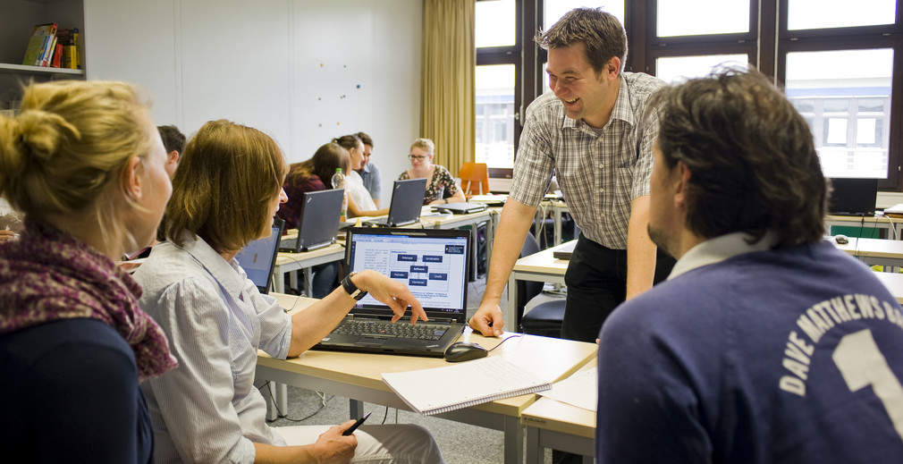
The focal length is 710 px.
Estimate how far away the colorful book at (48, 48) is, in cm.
449.6
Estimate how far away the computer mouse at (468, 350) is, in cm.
170.8
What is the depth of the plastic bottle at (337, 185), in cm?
448.8
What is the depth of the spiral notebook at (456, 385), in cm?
153.2
